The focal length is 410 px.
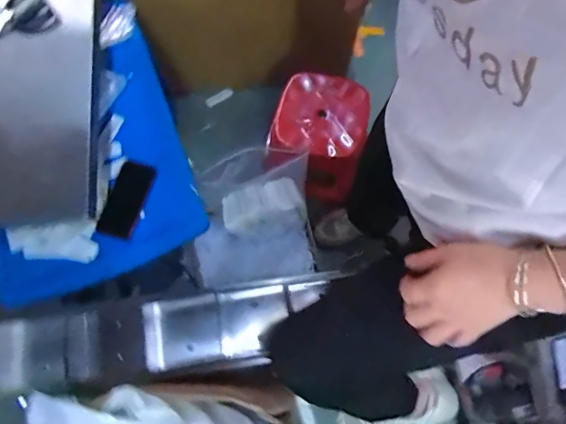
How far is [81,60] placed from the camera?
40.10 inches

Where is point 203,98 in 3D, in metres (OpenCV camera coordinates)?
(-0.257, -0.367, 1.314)

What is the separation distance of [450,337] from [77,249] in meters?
0.733

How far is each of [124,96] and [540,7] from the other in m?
0.878

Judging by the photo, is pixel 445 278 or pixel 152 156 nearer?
pixel 445 278

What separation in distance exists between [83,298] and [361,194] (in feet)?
2.273

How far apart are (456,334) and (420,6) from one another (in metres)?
0.293

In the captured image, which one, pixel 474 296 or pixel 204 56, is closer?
pixel 474 296

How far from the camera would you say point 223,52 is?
1.325 metres

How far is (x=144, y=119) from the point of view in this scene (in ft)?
2.995

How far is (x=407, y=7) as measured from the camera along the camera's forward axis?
27.4 centimetres

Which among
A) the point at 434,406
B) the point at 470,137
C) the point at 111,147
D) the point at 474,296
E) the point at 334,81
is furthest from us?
the point at 334,81

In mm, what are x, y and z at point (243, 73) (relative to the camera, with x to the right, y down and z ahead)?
(-133, -468, 1380)

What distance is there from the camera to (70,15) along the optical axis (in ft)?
3.589

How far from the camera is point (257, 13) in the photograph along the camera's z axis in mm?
1345

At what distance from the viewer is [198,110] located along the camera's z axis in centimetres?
131.0

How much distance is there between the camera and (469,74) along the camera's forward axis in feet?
0.763

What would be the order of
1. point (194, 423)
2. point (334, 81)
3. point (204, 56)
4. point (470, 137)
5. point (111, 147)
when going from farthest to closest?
1. point (204, 56)
2. point (334, 81)
3. point (111, 147)
4. point (194, 423)
5. point (470, 137)

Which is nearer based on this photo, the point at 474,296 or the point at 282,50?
the point at 474,296

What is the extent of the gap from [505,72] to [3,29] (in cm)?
87.8

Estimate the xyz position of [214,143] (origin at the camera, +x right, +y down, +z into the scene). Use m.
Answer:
(-0.227, -0.228, 1.346)

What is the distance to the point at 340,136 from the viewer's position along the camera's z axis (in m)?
1.030

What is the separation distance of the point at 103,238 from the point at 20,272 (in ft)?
0.567
